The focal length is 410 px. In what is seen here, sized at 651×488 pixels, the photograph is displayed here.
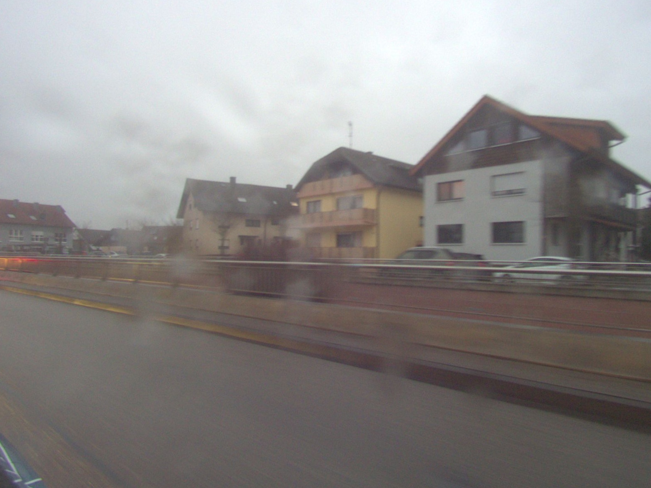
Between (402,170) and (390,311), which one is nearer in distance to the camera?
(390,311)

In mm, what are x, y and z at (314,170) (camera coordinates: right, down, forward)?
(-916, -6106, 35207)

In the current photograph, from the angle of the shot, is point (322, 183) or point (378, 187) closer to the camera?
point (378, 187)

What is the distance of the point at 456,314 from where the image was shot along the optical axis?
546 inches

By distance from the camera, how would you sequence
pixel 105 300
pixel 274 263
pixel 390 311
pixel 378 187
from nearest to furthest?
pixel 274 263
pixel 105 300
pixel 390 311
pixel 378 187

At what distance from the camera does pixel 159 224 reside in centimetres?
3499

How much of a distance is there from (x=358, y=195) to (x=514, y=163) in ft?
39.2

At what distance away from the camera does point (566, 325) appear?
1173 centimetres

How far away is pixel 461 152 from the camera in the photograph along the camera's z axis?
2545 centimetres

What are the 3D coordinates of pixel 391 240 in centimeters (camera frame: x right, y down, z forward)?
(509, -23, 3172)

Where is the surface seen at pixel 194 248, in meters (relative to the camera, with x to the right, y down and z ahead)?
(-17.76, 0.57, 55.54)

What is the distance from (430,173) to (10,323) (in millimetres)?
23813

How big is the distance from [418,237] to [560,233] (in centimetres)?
1176

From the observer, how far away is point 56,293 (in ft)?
41.1

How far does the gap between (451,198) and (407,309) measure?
13.3 metres

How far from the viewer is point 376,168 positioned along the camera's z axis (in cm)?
3343

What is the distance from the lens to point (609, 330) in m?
11.1

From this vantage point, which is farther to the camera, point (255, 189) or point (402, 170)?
point (255, 189)

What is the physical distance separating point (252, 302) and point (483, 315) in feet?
28.0

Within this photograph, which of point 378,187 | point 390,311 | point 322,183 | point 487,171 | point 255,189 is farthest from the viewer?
point 255,189

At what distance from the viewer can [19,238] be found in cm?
7550

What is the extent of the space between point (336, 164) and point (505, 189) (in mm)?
14022

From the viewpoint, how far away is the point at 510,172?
923 inches
